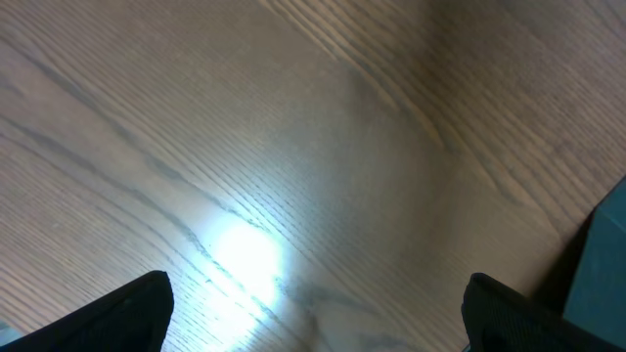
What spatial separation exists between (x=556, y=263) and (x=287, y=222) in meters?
0.293

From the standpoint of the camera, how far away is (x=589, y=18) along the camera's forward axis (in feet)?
1.028

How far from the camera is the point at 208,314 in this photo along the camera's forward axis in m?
0.347

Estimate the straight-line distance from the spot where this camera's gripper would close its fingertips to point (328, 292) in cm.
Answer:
26.5

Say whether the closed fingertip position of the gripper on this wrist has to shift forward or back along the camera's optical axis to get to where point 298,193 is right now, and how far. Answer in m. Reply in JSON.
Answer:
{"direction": "forward", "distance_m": 0.238}

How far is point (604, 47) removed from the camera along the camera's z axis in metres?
0.316

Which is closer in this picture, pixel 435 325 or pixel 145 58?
pixel 145 58

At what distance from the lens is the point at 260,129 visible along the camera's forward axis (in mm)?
327

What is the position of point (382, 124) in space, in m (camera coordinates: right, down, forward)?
(0.069, -0.053, 0.325)

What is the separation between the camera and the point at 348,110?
32.4 centimetres

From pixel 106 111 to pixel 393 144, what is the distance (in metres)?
0.299

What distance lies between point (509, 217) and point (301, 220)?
21.9 centimetres

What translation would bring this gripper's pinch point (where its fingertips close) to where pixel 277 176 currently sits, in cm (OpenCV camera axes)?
(-3.8, -3.4, 23.6)

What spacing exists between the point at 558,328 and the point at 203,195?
0.318 meters

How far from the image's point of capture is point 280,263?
0.341 m

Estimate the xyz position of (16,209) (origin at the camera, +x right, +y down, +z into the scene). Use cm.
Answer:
(-32.1, 3.5, 33.8)

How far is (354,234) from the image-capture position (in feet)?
1.104

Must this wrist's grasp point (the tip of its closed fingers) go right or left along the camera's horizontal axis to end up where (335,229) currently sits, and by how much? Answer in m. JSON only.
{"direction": "right", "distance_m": 0.023}

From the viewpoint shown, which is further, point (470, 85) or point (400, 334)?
point (400, 334)

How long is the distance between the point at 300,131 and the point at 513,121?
0.716ft

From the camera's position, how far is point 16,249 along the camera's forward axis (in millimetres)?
342

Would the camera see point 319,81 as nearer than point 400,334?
Yes

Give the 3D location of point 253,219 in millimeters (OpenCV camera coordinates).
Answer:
(-65, 45, 336)

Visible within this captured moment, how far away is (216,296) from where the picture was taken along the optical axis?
0.345 metres

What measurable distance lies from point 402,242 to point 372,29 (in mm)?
221
